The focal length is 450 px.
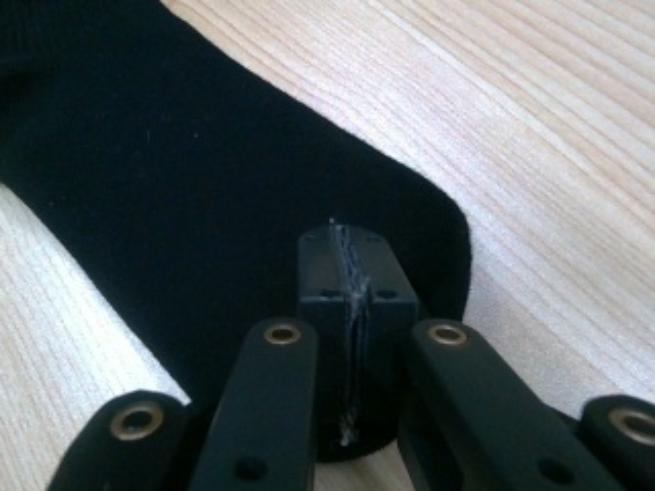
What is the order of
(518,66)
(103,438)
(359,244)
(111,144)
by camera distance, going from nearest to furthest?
(103,438), (359,244), (111,144), (518,66)

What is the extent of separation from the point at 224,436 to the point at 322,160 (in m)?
0.078

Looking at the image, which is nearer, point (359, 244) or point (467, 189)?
point (359, 244)

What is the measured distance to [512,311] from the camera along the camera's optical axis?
112 millimetres

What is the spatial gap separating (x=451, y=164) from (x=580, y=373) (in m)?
0.061

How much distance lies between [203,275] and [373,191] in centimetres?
4.4

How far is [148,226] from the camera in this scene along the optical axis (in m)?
0.106

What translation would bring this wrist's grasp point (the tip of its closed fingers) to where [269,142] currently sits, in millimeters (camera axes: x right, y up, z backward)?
(-16, 34, -6)

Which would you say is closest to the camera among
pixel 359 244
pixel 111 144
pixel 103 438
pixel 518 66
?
pixel 103 438

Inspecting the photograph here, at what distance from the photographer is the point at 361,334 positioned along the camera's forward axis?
0.255ft

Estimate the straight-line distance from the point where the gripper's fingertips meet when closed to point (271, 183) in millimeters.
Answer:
27

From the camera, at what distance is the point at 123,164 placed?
117 mm

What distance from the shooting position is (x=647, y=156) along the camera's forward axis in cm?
12.7

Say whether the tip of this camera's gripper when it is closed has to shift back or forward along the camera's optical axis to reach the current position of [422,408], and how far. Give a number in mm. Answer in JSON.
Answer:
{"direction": "back", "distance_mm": 42}

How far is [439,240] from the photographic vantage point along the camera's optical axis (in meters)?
0.100

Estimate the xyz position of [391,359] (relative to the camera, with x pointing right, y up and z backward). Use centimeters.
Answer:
(1.1, -2.0, -7.8)

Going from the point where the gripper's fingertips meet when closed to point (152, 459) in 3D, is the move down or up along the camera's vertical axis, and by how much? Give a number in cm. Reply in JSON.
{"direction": "down", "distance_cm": 1.9}

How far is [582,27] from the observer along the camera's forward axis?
0.146 meters

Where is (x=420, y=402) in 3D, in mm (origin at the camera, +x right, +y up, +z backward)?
(15, -25, -71)

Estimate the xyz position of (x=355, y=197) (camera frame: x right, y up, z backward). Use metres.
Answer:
(0.006, 0.011, -0.107)

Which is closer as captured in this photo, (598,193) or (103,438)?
(103,438)

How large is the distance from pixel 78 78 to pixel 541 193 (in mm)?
145

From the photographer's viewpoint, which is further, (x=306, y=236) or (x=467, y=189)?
(x=467, y=189)

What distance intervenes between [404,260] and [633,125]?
0.085m

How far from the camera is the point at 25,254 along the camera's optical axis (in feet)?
0.402

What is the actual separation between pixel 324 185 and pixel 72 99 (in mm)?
88

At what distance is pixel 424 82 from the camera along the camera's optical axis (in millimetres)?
140
